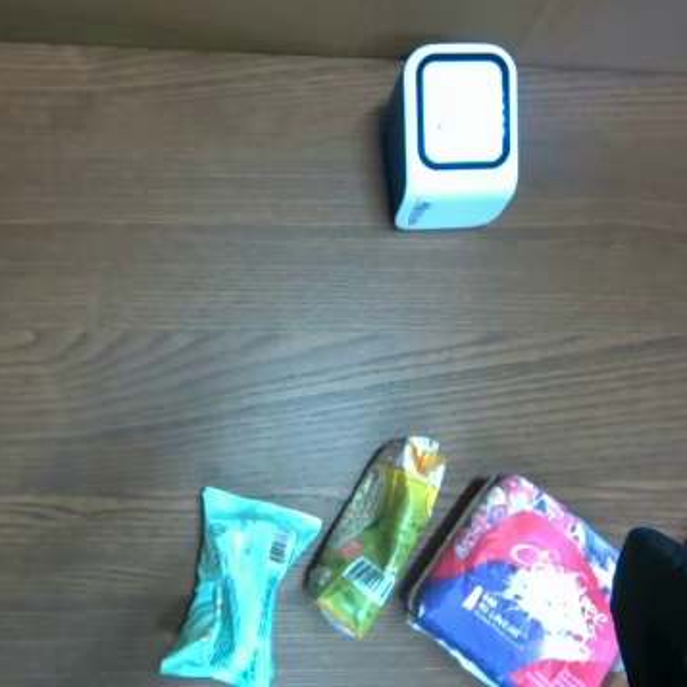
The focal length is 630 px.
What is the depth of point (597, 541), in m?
0.43
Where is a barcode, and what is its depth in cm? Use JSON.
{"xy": [362, 572], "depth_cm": 40.5}
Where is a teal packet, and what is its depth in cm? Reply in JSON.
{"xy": [260, 534], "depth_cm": 43.3}
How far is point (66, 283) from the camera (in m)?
0.49
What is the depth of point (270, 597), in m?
0.42
